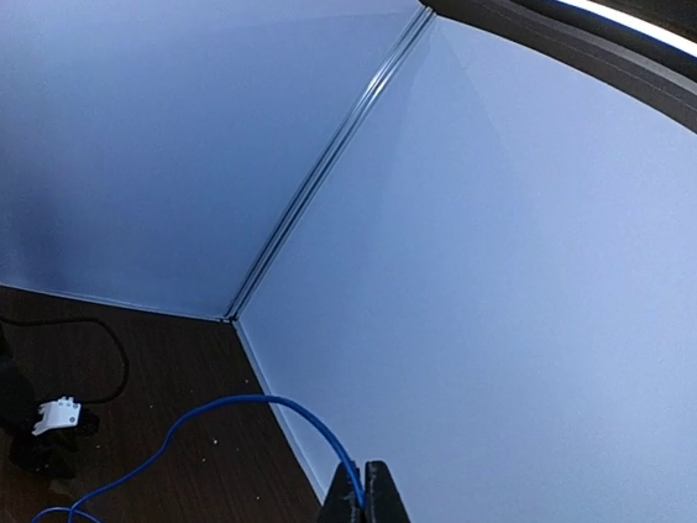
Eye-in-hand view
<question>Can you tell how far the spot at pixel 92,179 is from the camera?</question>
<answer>72.7 cm</answer>
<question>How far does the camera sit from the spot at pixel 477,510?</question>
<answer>57.6 cm</answer>
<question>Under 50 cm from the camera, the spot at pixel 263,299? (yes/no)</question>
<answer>no</answer>
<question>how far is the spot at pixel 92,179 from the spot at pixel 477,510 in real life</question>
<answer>93.2 cm</answer>
